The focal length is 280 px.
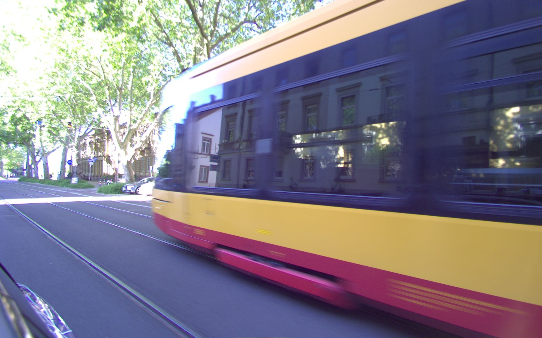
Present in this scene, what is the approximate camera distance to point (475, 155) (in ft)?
12.5

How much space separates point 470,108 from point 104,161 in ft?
213

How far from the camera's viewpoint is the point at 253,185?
3.87 metres

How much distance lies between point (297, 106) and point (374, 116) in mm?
2921

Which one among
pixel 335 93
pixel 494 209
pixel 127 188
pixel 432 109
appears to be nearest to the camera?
pixel 494 209

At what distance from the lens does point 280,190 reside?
3140mm

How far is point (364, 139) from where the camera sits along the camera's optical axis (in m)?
2.58

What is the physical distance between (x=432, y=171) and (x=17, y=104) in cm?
4173

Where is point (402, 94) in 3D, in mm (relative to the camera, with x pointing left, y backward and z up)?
(-2096, -4349, 1101)

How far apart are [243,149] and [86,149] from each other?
256 ft

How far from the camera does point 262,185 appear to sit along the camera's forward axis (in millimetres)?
4020

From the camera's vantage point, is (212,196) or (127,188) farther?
(127,188)

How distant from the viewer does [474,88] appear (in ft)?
12.4

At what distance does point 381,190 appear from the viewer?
245 cm

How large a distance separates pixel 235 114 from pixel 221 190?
1.06 metres

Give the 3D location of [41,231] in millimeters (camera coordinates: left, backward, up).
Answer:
(6012, -7504, -1655)

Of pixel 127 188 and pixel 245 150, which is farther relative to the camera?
pixel 127 188

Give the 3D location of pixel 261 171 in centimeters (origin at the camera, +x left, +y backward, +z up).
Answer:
(9, -449, -6)

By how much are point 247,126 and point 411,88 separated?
2.46 metres

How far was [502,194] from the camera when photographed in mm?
1906

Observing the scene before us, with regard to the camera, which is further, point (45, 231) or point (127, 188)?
point (127, 188)

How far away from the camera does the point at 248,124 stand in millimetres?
4328

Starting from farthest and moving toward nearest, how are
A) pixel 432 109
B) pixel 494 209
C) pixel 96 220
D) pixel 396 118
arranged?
pixel 96 220 → pixel 432 109 → pixel 396 118 → pixel 494 209
